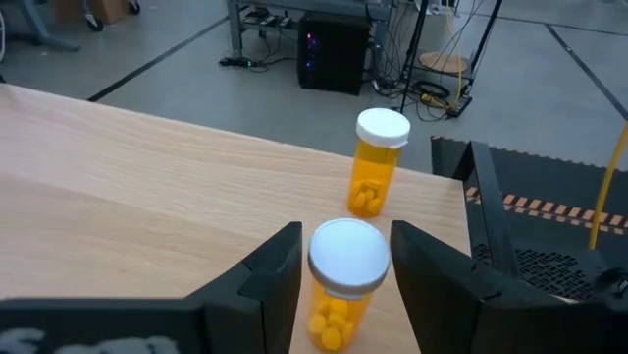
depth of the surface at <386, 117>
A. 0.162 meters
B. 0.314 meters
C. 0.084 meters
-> A
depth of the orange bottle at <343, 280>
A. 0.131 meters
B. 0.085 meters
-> B
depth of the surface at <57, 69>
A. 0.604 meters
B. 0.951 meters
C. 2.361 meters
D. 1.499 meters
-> C
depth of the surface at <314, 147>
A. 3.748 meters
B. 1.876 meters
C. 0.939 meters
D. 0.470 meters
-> B
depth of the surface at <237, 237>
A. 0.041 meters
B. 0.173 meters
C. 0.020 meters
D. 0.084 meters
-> B
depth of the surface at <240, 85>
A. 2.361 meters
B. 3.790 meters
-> A
